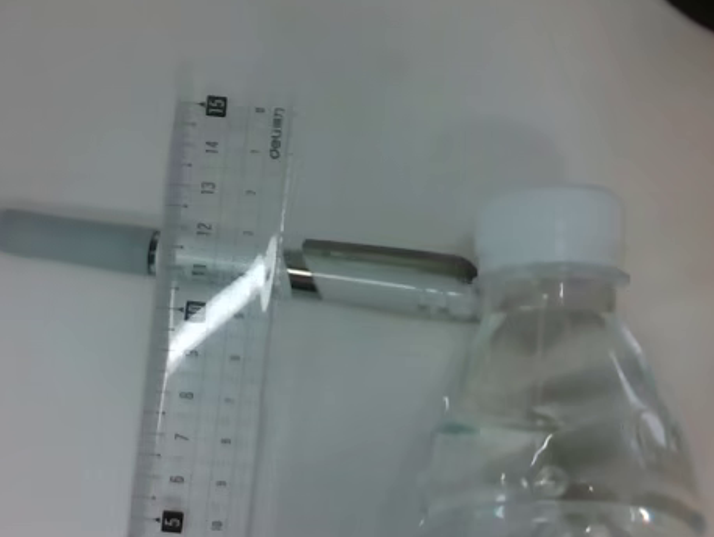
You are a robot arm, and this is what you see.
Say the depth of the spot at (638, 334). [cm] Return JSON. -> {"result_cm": 23.1}
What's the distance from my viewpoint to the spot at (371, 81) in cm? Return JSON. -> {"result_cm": 24.3}
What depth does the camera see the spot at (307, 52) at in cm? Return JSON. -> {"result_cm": 24.5}
